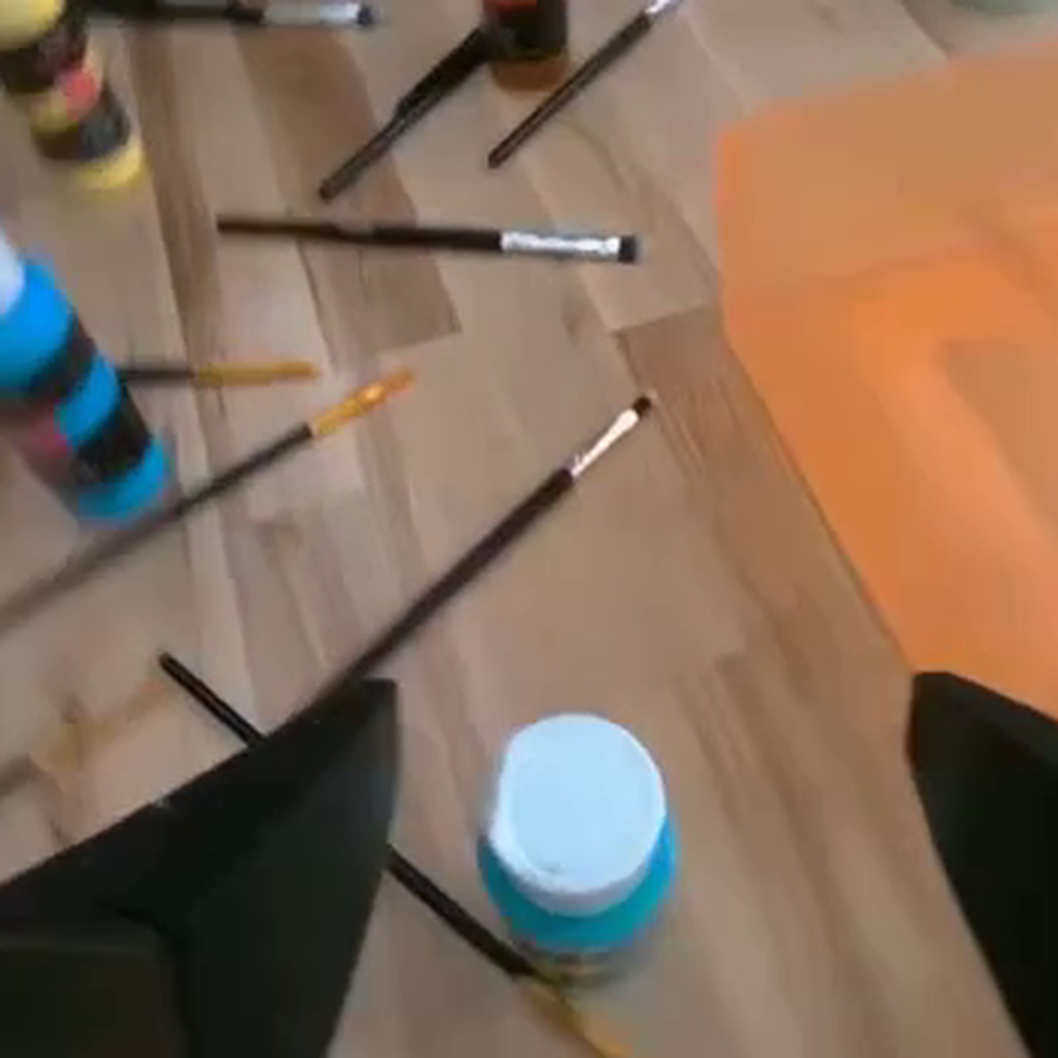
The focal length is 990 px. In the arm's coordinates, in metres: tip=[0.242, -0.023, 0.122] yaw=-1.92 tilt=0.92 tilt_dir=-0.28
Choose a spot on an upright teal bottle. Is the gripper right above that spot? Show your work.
Upright teal bottle: pixel (580, 836)
Where the gripper would land: (678, 807)
Gap right in the picture ≈ -0.014 m
Gap up in the picture ≈ -0.004 m
Picture right, in the arm's axes = (cos(yaw), sin(yaw)) = (cos(-1.92), sin(-1.92)) = (-0.342, -0.940)
Picture up, in the arm's axes = (-sin(yaw), cos(yaw)) = (0.940, -0.342)
Move = gap right · picture right + gap up · picture up = -0.014 · (-0.342, -0.940) + (-0.004) · (0.940, -0.342) = (0.001, 0.015) m
New position = tip + move = (0.242, -0.023) + (0.001, 0.015) = (0.243, -0.008) m
Distance to move = √(0.001² + 0.015²) = 0.015 m
Lined up (within 0.02 m)? 0.015 < 0.02, so yes
